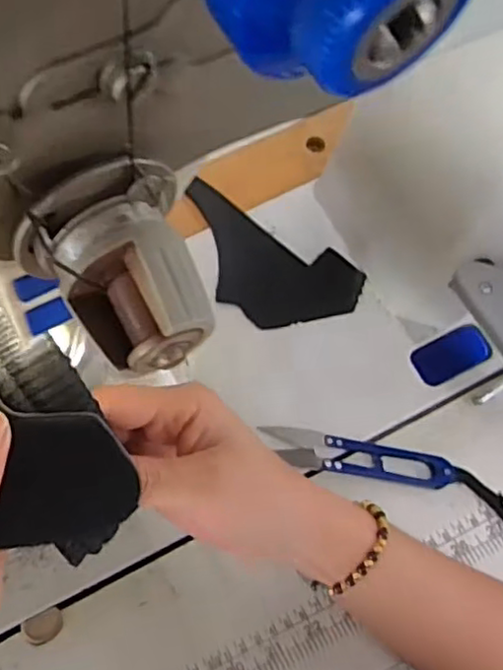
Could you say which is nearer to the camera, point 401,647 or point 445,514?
point 401,647

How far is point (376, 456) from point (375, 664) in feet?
0.411

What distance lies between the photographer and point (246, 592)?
14.94 inches

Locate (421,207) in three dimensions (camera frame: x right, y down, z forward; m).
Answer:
(0.090, -0.067, 0.395)

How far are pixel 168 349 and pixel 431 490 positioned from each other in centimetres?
35.8

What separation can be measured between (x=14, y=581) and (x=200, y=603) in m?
0.113

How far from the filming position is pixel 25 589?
362mm

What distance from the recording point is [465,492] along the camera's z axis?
426 millimetres

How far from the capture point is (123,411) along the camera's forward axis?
0.254m

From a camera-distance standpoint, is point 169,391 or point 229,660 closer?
point 169,391

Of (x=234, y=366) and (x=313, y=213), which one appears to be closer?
(x=234, y=366)

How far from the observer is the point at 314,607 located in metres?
0.379

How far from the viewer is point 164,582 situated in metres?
0.378

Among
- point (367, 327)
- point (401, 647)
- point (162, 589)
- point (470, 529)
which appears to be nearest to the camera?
point (401, 647)

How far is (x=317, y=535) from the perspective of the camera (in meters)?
0.295

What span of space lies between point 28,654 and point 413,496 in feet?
0.839

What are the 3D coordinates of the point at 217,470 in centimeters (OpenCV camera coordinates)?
(-1.3, 5.3, 25.0)

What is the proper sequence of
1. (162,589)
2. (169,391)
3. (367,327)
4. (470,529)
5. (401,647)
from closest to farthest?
(169,391) → (401,647) → (162,589) → (470,529) → (367,327)

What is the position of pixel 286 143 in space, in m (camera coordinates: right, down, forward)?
(0.022, -0.138, 0.519)

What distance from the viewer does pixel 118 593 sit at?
37.2cm

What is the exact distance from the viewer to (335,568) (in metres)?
0.301

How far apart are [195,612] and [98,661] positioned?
0.210 ft

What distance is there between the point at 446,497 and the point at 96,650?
9.24 inches
